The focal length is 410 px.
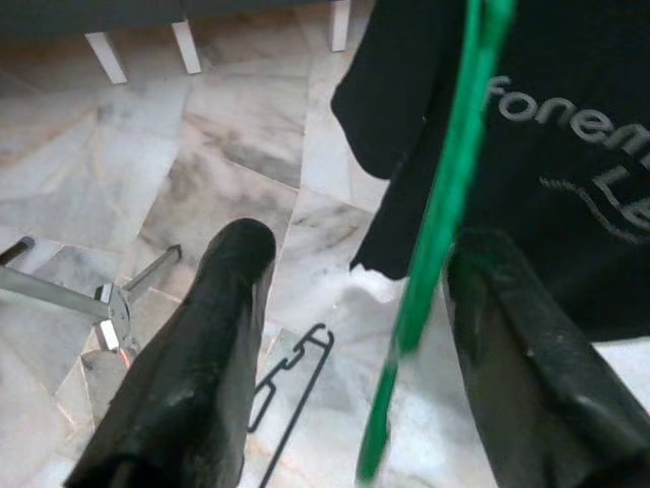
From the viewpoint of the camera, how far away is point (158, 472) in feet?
0.198

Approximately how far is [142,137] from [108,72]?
191 millimetres

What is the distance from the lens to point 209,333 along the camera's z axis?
0.064m

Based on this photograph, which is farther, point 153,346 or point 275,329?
point 275,329

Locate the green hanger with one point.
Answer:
(438,233)

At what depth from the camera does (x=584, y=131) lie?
29.8cm

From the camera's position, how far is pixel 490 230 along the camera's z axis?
0.293ft

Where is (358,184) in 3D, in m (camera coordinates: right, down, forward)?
(0.077, -0.143, 0.937)

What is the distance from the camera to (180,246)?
2.803 ft

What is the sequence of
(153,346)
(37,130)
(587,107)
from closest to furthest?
(153,346) → (587,107) → (37,130)

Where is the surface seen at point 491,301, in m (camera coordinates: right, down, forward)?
(0.031, 0.010, 0.075)

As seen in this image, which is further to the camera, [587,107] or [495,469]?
[587,107]

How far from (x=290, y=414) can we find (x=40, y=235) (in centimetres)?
64.5

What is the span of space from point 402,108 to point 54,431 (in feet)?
2.550

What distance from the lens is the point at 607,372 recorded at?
0.062m

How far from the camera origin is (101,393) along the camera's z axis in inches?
28.87

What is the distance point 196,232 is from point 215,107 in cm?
34.9

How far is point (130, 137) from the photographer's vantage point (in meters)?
0.964
